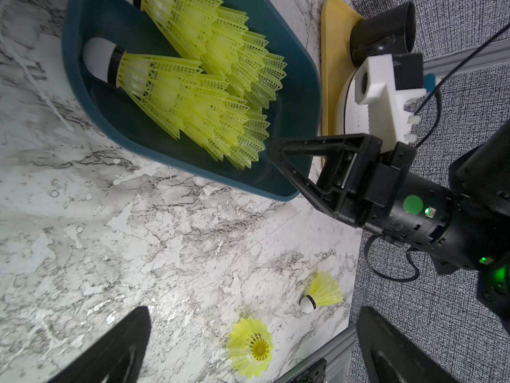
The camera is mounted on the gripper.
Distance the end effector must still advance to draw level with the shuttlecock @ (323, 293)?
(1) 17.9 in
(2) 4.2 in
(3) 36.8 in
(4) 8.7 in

4

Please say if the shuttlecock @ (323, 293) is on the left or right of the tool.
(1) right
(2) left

1

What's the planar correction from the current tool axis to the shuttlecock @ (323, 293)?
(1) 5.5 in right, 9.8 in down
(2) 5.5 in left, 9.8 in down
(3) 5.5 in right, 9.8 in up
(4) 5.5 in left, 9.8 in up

1

